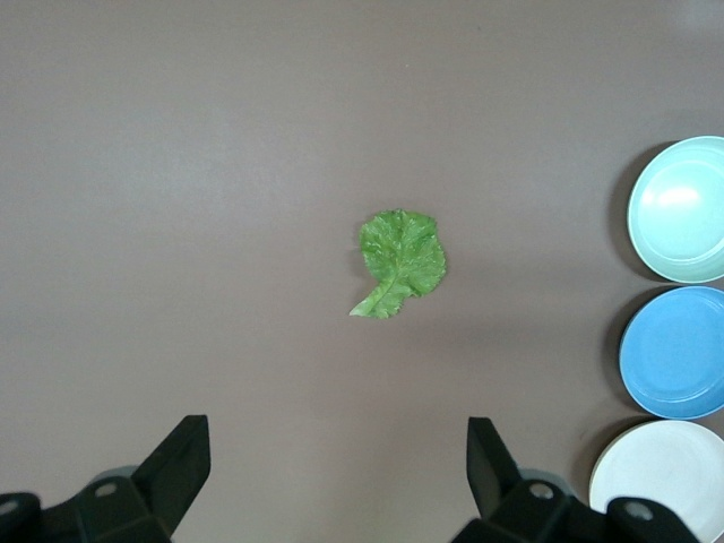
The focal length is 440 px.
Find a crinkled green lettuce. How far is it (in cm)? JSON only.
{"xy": [401, 248], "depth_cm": 60.1}
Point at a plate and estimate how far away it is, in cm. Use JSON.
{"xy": [677, 197], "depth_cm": 60.3}
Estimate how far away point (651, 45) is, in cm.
58.5
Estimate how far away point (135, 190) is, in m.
0.59
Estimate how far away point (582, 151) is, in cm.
60.2
